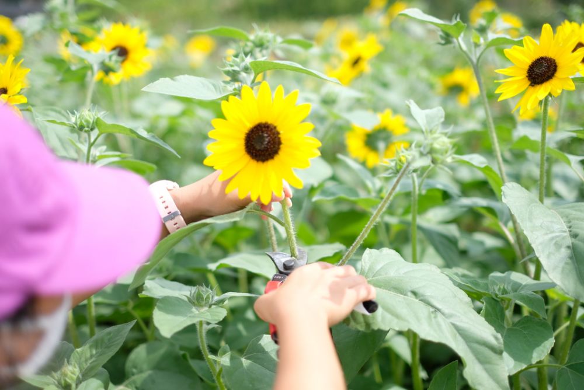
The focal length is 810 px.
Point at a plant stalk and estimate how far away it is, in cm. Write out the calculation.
Pixel: (542, 166)
Edges: (536, 278), (545, 96)
Size in pixels = √((545 − 536)² + (278 − 96)²) = 182 px
Physical size ≈ 24.4 cm
Distance from the camera = focal length × physical size ÷ size in pixels = 810 × 24.4 ÷ 182 = 108.6 cm
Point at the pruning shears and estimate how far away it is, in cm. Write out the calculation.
Pixel: (287, 270)
Edges: (266, 253), (374, 312)
Size in pixels = √((374 − 266)² + (312 − 253)²) = 123 px
Physical size ≈ 13.9 cm
Distance from the camera = focal length × physical size ÷ size in pixels = 810 × 13.9 ÷ 123 = 91.5 cm
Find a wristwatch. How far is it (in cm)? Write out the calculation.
Pixel: (167, 205)
Edges: (159, 181), (176, 230)
Size in pixels = √((176 − 159)² + (230 − 181)²) = 52 px
Physical size ≈ 6.4 cm
Distance from the camera = focal length × physical size ÷ size in pixels = 810 × 6.4 ÷ 52 = 99.7 cm
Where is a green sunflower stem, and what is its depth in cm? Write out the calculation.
Pixel: (495, 147)
Edges: (456, 40), (527, 271)
Size in pixels = √((527 − 456)² + (271 − 40)²) = 242 px
Physical size ≈ 34.5 cm
Distance from the camera = focal length × physical size ÷ size in pixels = 810 × 34.5 ÷ 242 = 115.5 cm
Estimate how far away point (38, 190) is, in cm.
71.9
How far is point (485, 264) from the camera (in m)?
1.483
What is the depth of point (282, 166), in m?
0.903
